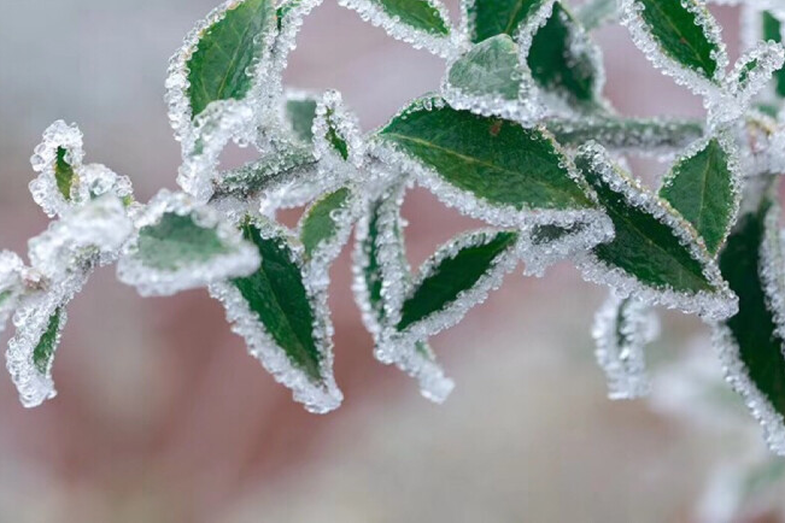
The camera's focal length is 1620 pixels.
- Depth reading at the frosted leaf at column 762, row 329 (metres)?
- Seen from the camera, the frosted leaf at column 762, row 329 lies at a depth of 0.126 m.
